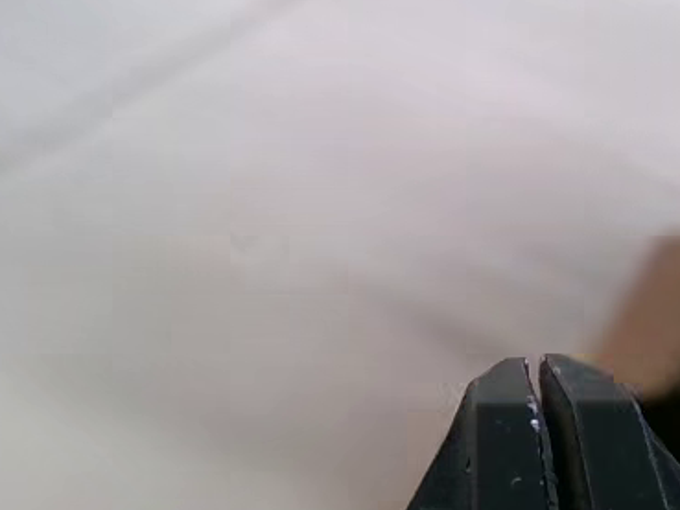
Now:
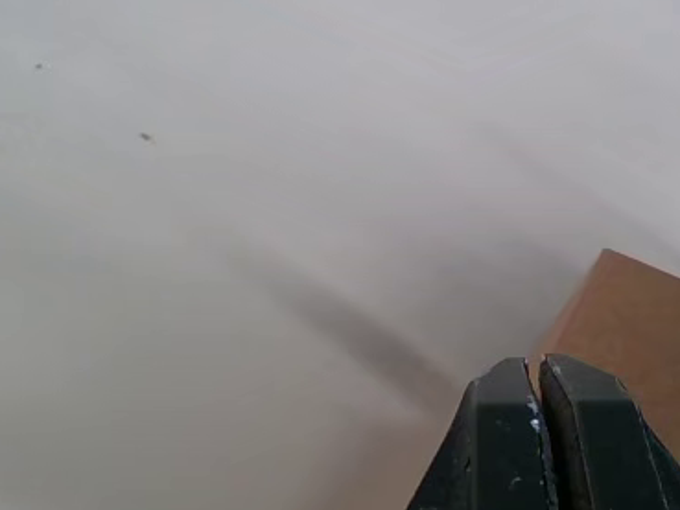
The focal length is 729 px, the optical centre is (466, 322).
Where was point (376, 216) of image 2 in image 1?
[433, 266]
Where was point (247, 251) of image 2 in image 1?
[337, 322]
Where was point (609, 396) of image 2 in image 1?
on the gripper
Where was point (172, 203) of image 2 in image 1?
[269, 293]
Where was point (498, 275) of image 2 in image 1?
[543, 299]
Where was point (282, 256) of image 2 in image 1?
[365, 321]
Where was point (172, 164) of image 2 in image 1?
[261, 258]
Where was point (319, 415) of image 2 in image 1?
[420, 453]
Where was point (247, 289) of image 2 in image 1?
[344, 357]
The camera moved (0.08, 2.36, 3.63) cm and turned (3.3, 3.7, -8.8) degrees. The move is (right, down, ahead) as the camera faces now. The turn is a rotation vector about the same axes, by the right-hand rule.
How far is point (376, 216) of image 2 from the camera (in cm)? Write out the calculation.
Same point in image 1: (433, 266)
Lens distortion: small
Corrected for the turn = (433, 266) rotated by (-3.3, -3.7, 8.8) degrees = (392, 300)
Parallax in y = 300 - 216 = 84 px
Pixels from centre = 300 - 322 = -22 px
Depth = (focal length * move down - pixels from centre * move ahead) / parallax = (729 * 2.36 - (-22) * 3.63) / 84 = (1720.44 - (-79.86)) / 84 = 1800.3 / 84 = 21.4 cm
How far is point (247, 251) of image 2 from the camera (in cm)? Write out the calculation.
Same point in image 1: (337, 322)
Lens distortion: small
Corrected for the turn = (337, 322) rotated by (-3.3, -3.7, 8.8) degrees = (286, 340)
Parallax in y = 340 - 251 = 89 px
Pixels from centre = 340 - 322 = 18 px
Depth = (focal length * move down - pixels from centre * move ahead) / parallax = (729 * 2.36 - 18 * 3.63) / 89 = (1720.44 - 65.34) / 89 = 1655.1 / 89 = 18.6 cm
